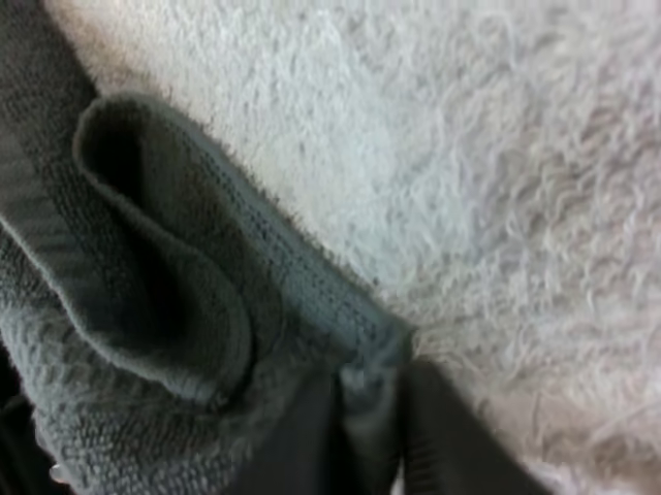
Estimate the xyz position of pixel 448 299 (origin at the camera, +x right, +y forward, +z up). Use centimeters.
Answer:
(2.0, 11.4, -0.8)

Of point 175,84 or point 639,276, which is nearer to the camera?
point 639,276

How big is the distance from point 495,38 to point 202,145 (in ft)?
0.34

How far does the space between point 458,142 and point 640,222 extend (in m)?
0.03

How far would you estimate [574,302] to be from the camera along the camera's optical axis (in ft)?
0.31

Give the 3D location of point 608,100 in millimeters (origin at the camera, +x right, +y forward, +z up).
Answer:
(35, 81, 20)

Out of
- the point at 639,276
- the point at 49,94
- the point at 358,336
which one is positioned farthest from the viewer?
the point at 49,94

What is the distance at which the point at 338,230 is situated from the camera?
0.14m

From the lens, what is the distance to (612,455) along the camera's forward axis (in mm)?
97

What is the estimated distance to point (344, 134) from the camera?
0.12 meters

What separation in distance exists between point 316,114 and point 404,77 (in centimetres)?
2.4

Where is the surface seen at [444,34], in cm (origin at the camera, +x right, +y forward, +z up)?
(1.6, 9.5, 3.4)

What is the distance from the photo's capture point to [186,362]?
0.552ft

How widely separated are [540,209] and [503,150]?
0.034ft

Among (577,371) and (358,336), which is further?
(358,336)

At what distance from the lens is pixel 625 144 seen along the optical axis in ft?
0.27

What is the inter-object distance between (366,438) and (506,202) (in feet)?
0.14

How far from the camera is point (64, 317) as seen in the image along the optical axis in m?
0.18

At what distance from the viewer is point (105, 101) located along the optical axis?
193mm

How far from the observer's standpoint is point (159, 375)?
0.16 m

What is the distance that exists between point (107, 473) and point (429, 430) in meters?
0.10

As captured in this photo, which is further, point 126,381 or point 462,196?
point 126,381

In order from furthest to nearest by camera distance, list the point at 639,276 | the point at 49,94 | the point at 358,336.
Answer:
the point at 49,94 → the point at 358,336 → the point at 639,276
